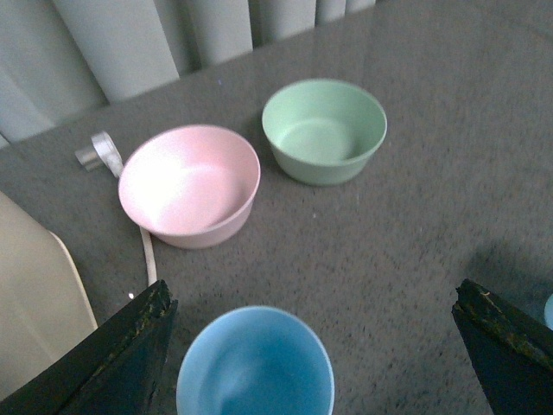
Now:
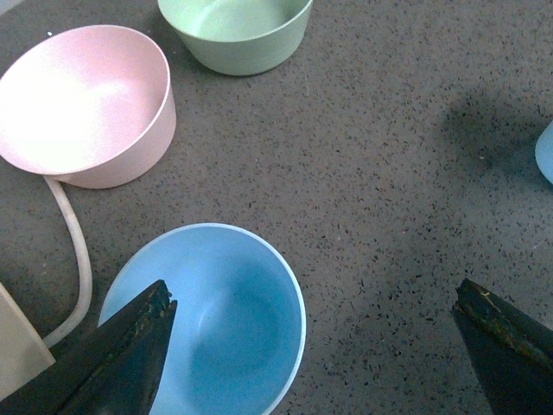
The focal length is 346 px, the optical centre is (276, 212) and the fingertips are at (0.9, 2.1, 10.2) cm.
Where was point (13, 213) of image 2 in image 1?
[107, 248]
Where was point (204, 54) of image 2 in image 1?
[284, 162]
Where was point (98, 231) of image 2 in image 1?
[169, 281]
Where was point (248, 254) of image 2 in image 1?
[288, 334]
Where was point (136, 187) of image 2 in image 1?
[207, 253]
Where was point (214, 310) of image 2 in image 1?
[247, 374]
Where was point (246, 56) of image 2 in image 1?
[316, 173]
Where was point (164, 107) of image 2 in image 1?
[249, 201]
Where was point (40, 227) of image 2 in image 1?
[125, 266]
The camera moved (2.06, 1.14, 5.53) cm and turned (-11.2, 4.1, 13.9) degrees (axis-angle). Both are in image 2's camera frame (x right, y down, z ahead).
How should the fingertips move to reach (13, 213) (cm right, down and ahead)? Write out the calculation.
Match in image 1: (107, 248)
Lens distortion: small
Corrected for the turn = (107, 248) rotated by (11.2, -4.1, -13.9) degrees = (84, 225)
Parallax in x = 84 − 13 = 71 px
Pixels from centre = 84 − 276 = -192 px
Depth = (focal length × move right − pixels from centre × move ahead) ÷ parallax = (346 × 2.06 − (-192) × 5.53) ÷ 71 = (712.76 − (-1061.76)) ÷ 71 = 1774.52 ÷ 71 = 25.0 cm
Right of the camera ≈ -19.3 cm
Down from the camera ≈ 0.0 cm
From the fingertips = (right, down, depth) − fingertips = (-19.3, 0.0, 25.0) − (0.9, 2.1, 10.2) = (-20.2, -2.1, 14.8) cm
Is that point where the fingertips would close? no
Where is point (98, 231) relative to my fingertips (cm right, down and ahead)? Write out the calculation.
Match in image 1: (169, 281)
Lens distortion: small
Corrected for the turn = (169, 281) rotated by (11.2, -4.1, -13.9) degrees = (156, 240)
Parallax in x = 156 − 98 = 58 px
Pixels from centre = 156 − 276 = -120 px
Depth = (focal length × move right − pixels from centre × move ahead) ÷ parallax = (346 × 2.06 − (-120) × 5.53) ÷ 58 = (712.76 − (-663.6)) ÷ 58 = 1376.36 ÷ 58 = 23.7 cm
Right of the camera = (x − centre x) × depth ÷ focal length = (98 − 276) × 23.7 ÷ 346 = -12.2 cm
Down from the camera = (y − centre y) × depth ÷ focal length = (231 − 212) × 23.7 ÷ 346 = 1.3 cm
From the fingertips = (right, down, depth) − fingertips = (-12.2, 1.3, 23.7) − (0.9, 2.1, 10.2) = (-13.1, -0.8, 13.5) cm
Is that point where the fingertips would close? no
